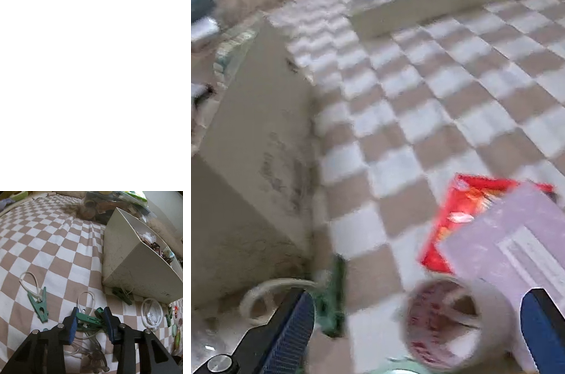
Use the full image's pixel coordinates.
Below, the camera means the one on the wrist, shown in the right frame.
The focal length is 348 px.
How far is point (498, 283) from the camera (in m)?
0.164
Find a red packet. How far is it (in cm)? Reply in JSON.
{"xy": [467, 205], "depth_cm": 20.2}
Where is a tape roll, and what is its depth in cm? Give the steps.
Position in the image: (456, 323)
Endpoints: (403, 341), (507, 299)
Size in pixels = sqrt((507 - 403)^2 + (341 - 299)^2) = 112 px
True size: about 5.3 cm
Depth = focal length * true size / size in pixels = 348 * 5.3 / 112 = 16.5 cm
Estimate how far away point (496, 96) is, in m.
0.263
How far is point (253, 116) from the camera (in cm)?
21.9
